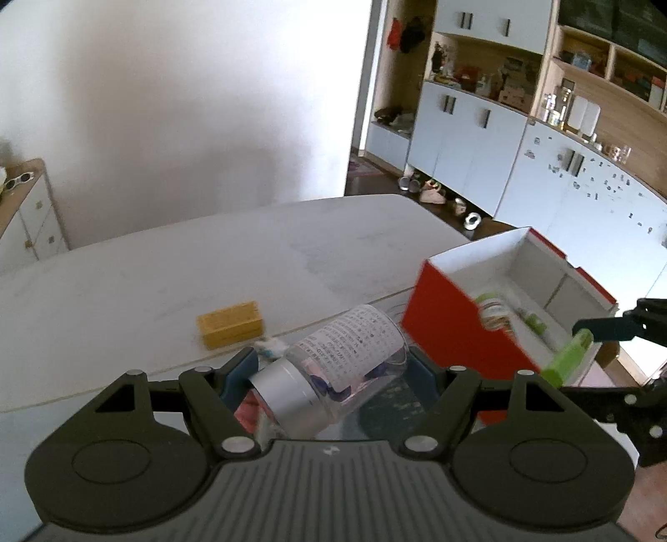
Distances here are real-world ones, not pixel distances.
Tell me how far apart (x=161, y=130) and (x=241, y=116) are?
299 millimetres

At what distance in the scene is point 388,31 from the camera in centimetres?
224.1

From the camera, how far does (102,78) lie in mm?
636

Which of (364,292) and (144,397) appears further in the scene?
(364,292)

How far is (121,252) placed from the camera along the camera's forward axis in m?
0.435

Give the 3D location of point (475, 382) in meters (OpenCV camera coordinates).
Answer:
(0.045, 0.033, 0.087)

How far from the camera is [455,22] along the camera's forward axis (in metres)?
1.605

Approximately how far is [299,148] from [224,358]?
3.558 ft

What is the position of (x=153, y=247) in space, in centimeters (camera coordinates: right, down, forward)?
(-29.2, -5.0, 45.4)

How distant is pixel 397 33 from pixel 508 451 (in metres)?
3.259

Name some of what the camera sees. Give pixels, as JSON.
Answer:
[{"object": "clear bottle", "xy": [333, 377]}]

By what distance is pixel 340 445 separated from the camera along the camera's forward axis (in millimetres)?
60

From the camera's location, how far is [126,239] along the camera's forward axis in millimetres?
462

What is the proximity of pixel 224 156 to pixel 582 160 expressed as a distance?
1.894 meters

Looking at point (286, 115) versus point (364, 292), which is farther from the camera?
point (286, 115)

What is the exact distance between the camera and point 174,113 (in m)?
0.862

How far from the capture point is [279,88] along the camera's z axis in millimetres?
1001

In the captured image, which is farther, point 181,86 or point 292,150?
point 292,150
